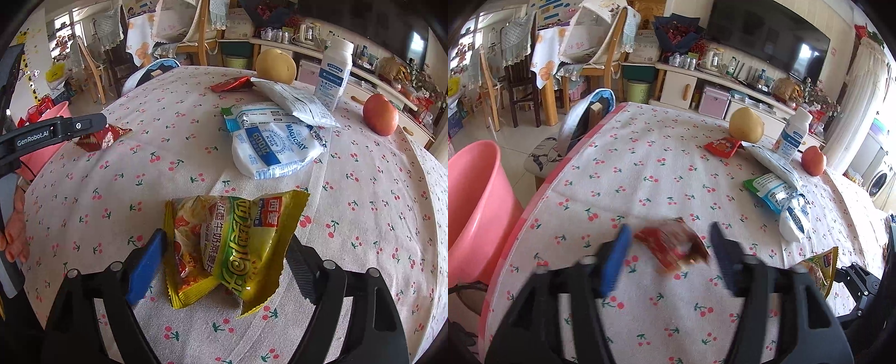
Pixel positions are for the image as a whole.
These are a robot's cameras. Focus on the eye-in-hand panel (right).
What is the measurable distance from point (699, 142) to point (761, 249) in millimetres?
217

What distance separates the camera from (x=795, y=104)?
113.7 cm

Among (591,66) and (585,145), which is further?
(591,66)

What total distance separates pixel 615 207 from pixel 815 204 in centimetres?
37.7

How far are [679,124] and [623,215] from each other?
24.8 centimetres

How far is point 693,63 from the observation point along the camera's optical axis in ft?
3.539

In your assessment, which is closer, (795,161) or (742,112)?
(742,112)

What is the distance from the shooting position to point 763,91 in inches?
46.24

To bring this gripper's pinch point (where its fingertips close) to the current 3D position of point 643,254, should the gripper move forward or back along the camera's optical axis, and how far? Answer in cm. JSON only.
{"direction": "forward", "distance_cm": 2.0}

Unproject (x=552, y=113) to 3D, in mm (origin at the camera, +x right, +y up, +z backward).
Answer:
(-898, 535, -1015)

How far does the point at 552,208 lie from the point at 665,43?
1.440 meters

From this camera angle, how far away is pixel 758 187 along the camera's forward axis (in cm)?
23.2

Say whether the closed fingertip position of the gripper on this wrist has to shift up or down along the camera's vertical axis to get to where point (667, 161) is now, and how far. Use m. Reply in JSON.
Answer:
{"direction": "up", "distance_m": 0.068}

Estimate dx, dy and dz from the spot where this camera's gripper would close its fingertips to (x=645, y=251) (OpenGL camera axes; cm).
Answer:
(-2.2, -3.0, -2.2)

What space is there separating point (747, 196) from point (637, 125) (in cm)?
23.5

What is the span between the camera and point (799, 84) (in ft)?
3.742

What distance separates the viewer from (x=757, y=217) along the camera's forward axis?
20.8cm

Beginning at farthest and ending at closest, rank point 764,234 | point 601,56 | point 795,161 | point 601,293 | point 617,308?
1. point 601,56
2. point 795,161
3. point 764,234
4. point 617,308
5. point 601,293

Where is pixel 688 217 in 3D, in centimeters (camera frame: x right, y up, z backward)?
(2.1, -3.9, -19.0)

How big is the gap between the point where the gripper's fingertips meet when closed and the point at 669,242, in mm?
18

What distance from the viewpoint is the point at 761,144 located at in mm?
374

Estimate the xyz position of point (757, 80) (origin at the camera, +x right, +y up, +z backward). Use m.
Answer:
(0.837, 0.979, -1.261)

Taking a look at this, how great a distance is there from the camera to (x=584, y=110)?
34.4cm

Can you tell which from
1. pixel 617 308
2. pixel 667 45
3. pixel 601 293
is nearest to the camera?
pixel 601 293

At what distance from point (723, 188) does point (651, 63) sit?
138.3 centimetres

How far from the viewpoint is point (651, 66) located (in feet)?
3.834

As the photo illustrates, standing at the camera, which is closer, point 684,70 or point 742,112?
point 742,112
